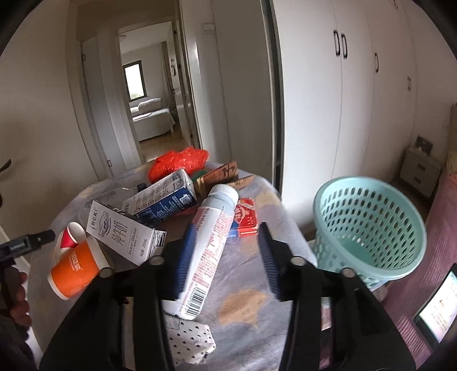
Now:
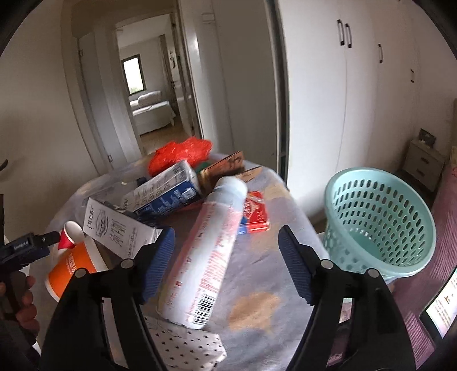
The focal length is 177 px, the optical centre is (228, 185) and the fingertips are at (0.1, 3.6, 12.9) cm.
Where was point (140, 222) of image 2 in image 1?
[141, 224]
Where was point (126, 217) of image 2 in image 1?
[128, 219]
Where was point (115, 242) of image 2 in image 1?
[116, 242]
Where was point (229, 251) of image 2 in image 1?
[220, 251]
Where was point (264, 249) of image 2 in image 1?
[253, 251]
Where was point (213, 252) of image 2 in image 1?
[205, 250]
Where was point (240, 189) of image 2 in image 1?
[232, 196]
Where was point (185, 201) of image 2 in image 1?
[182, 206]
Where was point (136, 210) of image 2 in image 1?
[137, 213]
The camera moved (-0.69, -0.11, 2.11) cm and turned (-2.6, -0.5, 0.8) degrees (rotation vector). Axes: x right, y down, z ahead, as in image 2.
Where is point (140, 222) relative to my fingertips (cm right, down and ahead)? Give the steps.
In image 1: (141, 224)
Lens distortion: too large to triangulate
Estimated depth ≈ 16.8 cm
Right of the camera ≈ -9.3 cm
Down from the camera ≈ 4.0 cm
Offset = (right, down, depth) - fingertips = (-9.3, 4.0, 16.8) - (0.1, 3.6, 12.9) = (-9.4, 0.4, 3.9) cm
If I closed now, would that point be between the fingertips? no
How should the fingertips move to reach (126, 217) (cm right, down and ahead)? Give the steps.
In image 1: (128, 219)
Lens distortion: too large to triangulate
Estimated depth ≈ 17.5 cm
Right of the camera ≈ -11.6 cm
Down from the camera ≈ 3.8 cm
Offset = (right, down, depth) - fingertips = (-11.6, 3.8, 17.5) - (0.1, 3.6, 12.9) = (-11.7, 0.2, 4.6) cm
If I closed now, would that point be between the fingertips? no
